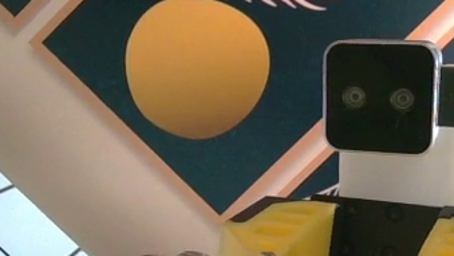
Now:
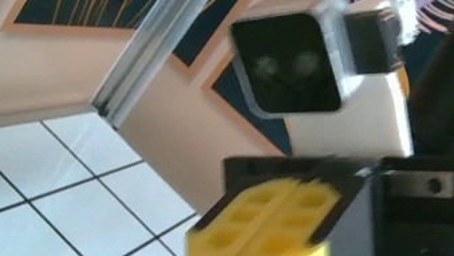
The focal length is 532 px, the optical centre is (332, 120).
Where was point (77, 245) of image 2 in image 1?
out of view
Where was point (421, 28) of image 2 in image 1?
[286, 2]
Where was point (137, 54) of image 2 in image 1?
out of view
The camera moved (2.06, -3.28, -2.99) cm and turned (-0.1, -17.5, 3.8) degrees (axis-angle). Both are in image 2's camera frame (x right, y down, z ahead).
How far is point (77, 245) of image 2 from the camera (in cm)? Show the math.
In image 1: out of view, so can't triangulate
Depth ≈ 51.2 cm
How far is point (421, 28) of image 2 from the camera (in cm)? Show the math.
In image 1: (286, 2)
Lens distortion: small
Corrected for the turn = (286, 2) rotated by (0.1, 17.5, -3.8) degrees = (442, -3)
Disparity in y = -3 - 28 = -31 px
Pixels from centre = -3 - 120 = -123 px
Depth = (focal length × move down - pixels from centre × move ahead) / disparity = (532 × (-3.28) - (-123) × (-2.99)) / (-31) = (-1744.96 - 367.77) / (-31) = -2112.73 / (-31) = 68.2 cm
